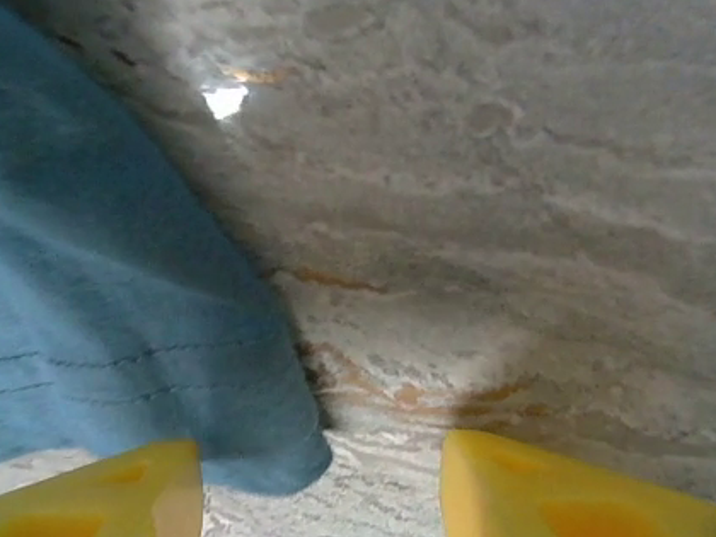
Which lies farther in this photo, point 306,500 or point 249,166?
point 306,500

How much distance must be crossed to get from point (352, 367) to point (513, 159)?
40 mm

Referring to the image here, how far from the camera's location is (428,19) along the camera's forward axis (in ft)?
0.194

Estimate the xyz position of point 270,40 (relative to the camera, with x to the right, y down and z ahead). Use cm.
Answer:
(-0.9, -2.3, 6.4)

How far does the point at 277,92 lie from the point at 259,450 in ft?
0.180

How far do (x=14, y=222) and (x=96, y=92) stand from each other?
0.019 meters

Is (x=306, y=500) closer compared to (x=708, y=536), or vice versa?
(x=708, y=536)

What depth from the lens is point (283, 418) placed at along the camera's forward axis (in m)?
0.096

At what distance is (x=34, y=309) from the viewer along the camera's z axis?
89 mm

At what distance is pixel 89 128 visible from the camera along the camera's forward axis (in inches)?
2.82

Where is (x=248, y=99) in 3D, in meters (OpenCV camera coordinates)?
(-0.012, -0.018, 0.070)

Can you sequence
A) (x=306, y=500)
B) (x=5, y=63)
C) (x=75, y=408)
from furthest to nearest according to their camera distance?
(x=306, y=500) > (x=75, y=408) > (x=5, y=63)

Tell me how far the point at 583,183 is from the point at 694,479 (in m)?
0.047

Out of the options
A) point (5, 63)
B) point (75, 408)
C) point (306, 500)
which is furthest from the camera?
point (306, 500)

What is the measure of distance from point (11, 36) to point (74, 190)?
1.8cm

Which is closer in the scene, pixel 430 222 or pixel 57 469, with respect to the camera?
pixel 430 222

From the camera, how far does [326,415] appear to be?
10.3 centimetres

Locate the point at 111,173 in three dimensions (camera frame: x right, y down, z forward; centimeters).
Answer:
(-2.8, -1.1, 7.4)

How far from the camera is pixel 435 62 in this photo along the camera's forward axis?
0.062 m

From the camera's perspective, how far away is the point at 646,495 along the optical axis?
0.075 metres

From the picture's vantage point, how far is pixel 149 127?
0.248ft

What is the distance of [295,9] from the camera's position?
0.062m

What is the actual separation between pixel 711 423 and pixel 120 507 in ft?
0.224
